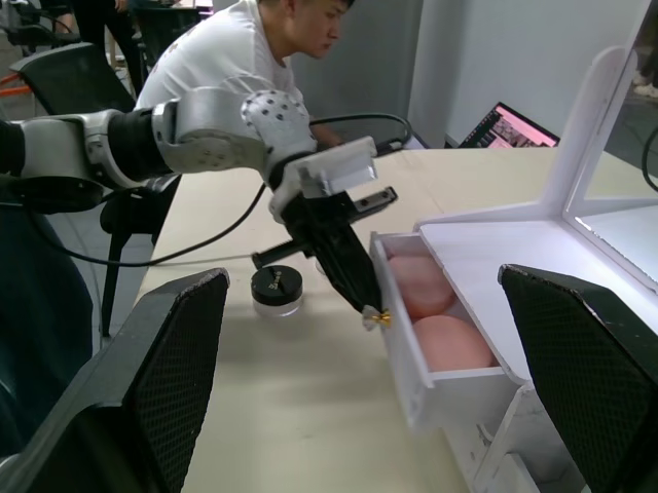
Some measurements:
The person at <242, 50> lies at roughly 93 cm from the camera.
The camera sees the spot at <538, 286> at a depth of 9 cm.
Comparing how far the spot at <544, 227> and the spot at <269, 315> are from the camera, the farther is the spot at <269, 315>.
